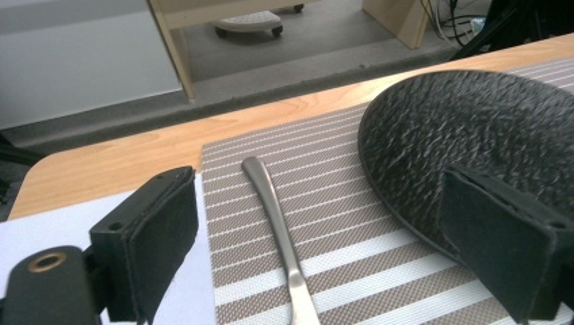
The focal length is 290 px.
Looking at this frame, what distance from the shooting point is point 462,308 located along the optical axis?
167 mm

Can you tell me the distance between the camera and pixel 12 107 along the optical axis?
1.10 metres

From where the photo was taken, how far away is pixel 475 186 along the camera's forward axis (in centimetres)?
7.9

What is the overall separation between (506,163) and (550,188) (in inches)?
1.21

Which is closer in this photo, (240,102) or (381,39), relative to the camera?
(240,102)

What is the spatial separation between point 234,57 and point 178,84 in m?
0.41

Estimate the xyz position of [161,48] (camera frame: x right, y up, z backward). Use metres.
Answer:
(-0.486, 0.439, -1.124)

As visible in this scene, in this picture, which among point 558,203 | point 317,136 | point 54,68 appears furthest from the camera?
point 54,68

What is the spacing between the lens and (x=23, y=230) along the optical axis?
8.74 inches

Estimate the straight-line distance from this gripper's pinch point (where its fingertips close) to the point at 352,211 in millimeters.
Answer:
111

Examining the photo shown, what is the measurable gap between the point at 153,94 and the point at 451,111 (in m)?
1.24

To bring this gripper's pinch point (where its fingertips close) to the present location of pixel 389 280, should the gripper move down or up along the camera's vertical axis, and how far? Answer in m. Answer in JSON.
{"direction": "down", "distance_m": 0.066}

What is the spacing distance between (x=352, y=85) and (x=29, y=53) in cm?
118.3

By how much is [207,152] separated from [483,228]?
236 mm

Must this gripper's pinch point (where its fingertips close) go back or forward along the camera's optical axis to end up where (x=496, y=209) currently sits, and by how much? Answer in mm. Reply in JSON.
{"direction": "back", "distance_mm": 42}

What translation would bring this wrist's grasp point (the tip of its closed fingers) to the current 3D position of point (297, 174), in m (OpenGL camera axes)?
(-0.002, -0.002, -0.128)

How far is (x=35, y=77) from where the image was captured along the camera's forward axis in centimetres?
104.8

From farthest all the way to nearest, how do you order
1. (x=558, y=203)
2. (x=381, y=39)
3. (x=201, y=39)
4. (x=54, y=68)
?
(x=201, y=39) → (x=381, y=39) → (x=54, y=68) → (x=558, y=203)

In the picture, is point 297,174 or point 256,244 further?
point 297,174

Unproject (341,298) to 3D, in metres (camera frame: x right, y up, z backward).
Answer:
(0.032, -0.082, -0.175)

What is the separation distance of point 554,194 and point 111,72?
4.319ft

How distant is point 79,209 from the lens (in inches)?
9.12

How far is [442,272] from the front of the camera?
0.18 meters

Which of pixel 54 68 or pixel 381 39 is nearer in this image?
pixel 54 68

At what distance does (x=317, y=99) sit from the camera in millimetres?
334

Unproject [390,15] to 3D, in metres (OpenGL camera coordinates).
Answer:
(0.554, 0.791, -1.576)

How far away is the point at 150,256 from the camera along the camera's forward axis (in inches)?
2.73
